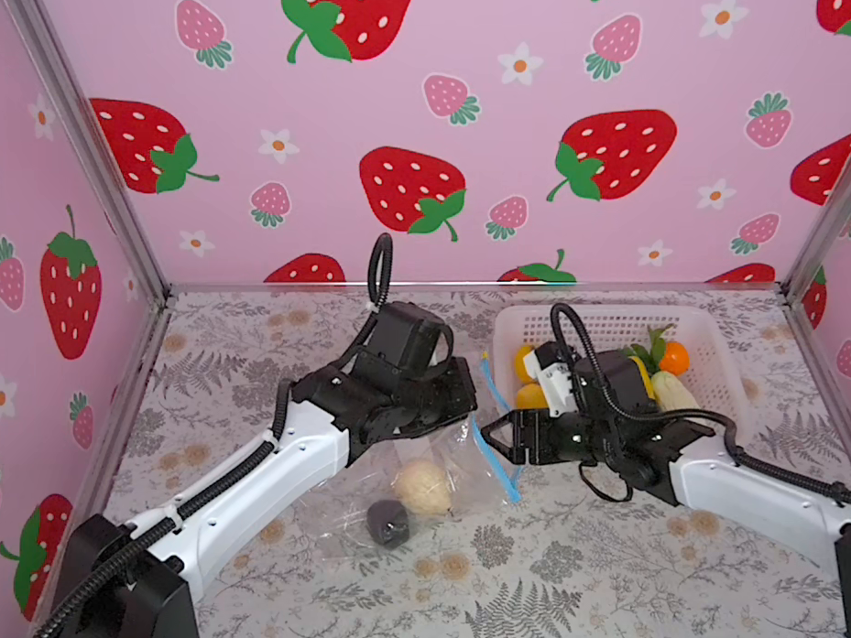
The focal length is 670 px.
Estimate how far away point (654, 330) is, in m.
1.071
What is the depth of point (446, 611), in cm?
87.3
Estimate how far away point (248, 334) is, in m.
1.176
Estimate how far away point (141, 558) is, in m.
0.465
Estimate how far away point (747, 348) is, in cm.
115.7
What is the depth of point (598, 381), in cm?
69.3
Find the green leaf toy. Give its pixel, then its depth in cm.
(660, 346), 106.7 cm
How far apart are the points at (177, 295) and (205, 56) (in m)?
0.471
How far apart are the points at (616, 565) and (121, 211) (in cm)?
95.2
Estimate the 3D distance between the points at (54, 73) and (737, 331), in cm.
114.4
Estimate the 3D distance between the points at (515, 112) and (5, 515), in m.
0.890
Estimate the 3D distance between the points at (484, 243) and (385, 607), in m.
0.639
